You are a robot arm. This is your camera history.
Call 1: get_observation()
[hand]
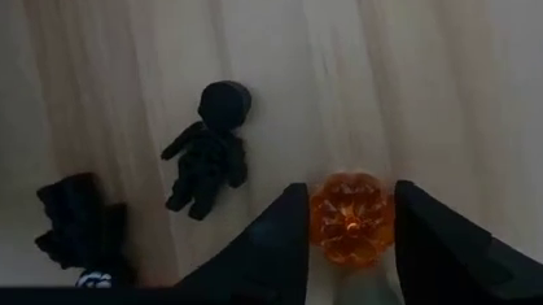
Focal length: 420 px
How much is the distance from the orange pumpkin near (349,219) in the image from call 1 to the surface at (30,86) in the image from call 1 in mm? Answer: 94
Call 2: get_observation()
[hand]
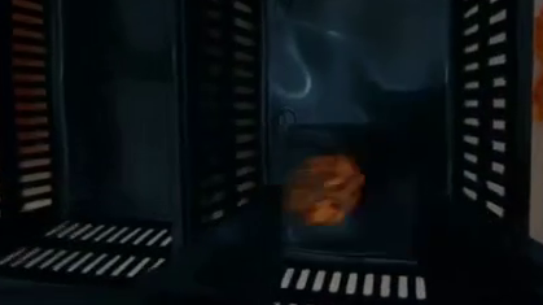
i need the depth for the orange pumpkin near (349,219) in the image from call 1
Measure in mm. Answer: 107
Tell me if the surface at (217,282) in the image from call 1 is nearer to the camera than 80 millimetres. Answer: Yes
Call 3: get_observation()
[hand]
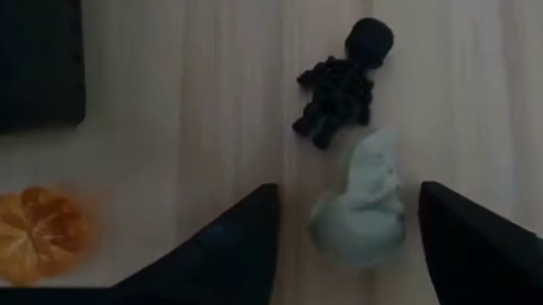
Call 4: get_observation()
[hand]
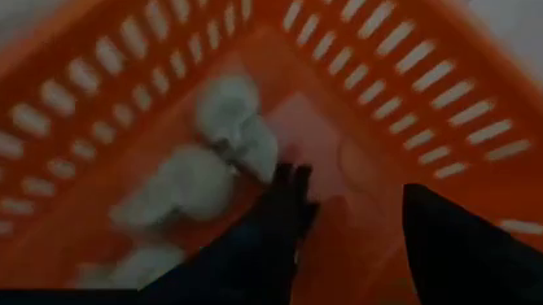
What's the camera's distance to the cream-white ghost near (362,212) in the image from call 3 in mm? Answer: 94
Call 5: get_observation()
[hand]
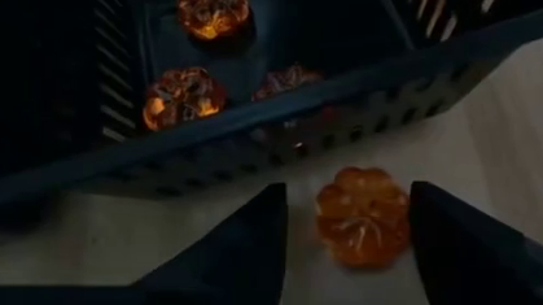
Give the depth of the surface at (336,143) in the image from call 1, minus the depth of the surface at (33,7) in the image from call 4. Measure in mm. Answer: -20
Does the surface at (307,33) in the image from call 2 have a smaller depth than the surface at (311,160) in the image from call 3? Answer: No
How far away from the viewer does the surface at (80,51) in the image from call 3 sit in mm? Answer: 117
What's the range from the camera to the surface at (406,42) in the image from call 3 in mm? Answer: 112
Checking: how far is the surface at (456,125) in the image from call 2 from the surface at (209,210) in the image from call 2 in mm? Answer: 104
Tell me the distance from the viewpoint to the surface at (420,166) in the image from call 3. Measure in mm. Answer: 110
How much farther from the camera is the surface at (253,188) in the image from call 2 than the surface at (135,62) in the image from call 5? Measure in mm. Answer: 50
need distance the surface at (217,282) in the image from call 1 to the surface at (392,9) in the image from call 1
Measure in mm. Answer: 82
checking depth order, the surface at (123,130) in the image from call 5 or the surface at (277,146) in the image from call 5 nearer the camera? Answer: surface at (277,146) in the image from call 5
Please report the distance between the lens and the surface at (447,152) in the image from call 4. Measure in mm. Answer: 121
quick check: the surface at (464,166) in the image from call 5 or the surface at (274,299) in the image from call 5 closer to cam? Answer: surface at (274,299) in the image from call 5
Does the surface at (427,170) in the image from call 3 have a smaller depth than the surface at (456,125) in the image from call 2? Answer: Yes
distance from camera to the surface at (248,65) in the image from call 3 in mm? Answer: 115
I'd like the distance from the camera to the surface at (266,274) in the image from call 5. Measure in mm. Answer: 81
